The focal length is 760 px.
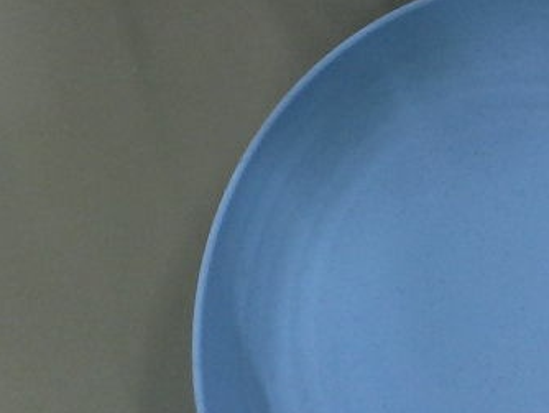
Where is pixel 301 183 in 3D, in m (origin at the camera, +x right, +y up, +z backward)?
(0.009, 0.008, -0.252)

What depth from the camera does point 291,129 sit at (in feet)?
0.791

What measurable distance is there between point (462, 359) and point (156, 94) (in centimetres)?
13.5

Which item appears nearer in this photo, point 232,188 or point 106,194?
point 232,188

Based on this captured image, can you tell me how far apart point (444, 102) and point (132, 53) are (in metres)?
0.108

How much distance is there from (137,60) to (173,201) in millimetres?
50

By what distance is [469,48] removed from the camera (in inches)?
10.06

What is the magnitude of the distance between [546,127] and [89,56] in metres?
0.158

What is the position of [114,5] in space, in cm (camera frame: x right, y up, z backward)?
(-5.5, 6.9, -25.8)

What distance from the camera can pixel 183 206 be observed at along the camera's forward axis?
0.258 metres

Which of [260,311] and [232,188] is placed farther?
[260,311]

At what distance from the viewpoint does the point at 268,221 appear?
9.76 inches

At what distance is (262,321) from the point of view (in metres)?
0.252

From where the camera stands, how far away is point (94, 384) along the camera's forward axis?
0.835 ft

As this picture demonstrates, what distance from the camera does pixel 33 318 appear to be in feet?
0.832

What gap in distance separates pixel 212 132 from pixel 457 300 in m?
0.099

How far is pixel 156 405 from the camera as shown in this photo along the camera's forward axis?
256 mm

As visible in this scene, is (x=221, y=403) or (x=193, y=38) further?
(x=193, y=38)

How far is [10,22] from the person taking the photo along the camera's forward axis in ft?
0.839

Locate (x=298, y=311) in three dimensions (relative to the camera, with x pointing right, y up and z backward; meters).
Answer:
(0.008, -0.035, -0.257)

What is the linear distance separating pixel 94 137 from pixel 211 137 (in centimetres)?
4.0
